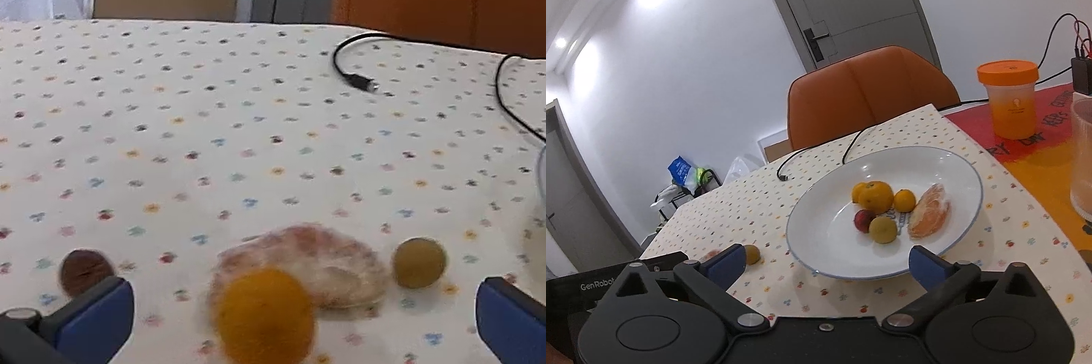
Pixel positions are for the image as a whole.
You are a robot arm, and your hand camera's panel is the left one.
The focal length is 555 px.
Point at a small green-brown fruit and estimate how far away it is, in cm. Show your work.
Location: (417, 262)
Edges: (392, 264), (446, 264)
Span in the image = 446 − 392 = 54 px
True span ≈ 2.7 cm
Distance = focal length × true span ÷ span in the image = 555 × 2.7 ÷ 54 = 27.8 cm
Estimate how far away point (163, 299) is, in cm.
23.5
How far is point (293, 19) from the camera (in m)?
1.71
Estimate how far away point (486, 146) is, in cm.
38.8
